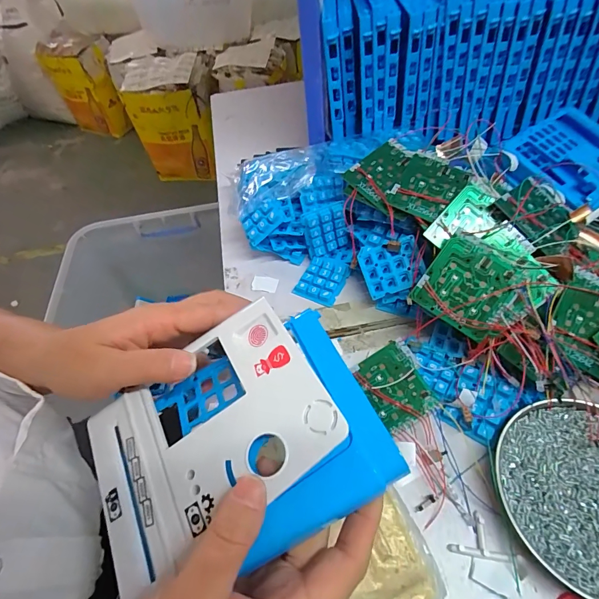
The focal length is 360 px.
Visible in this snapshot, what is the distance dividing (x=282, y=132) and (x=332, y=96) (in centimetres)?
26.6

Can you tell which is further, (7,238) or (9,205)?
(9,205)

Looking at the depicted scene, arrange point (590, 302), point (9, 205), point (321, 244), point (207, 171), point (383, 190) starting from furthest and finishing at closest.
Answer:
point (9, 205) > point (207, 171) > point (321, 244) > point (383, 190) > point (590, 302)

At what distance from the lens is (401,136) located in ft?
1.463

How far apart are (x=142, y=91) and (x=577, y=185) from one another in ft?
4.920

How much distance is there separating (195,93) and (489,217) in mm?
1356

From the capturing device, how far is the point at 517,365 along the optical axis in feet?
1.024

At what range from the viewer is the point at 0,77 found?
76.61 inches

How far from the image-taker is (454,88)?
1.524 feet

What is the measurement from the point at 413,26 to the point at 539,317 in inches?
13.38

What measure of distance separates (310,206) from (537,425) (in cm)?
29.9

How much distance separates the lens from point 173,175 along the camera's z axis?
1686mm

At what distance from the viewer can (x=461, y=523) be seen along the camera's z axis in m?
0.280

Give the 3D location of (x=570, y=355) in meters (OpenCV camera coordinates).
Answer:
(0.225, 0.047, 0.301)

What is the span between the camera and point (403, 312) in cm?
37.8

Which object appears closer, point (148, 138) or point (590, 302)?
point (590, 302)

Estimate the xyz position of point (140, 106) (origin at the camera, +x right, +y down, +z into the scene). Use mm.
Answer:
(-618, -749, 1408)

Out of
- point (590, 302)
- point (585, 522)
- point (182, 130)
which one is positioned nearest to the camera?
point (585, 522)

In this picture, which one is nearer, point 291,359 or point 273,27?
point 291,359

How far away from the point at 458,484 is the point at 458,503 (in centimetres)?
1.4

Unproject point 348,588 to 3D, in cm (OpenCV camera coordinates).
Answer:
(2.3, 13.6, 17.1)

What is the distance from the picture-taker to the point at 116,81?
159.4 centimetres

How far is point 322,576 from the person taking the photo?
0.556ft
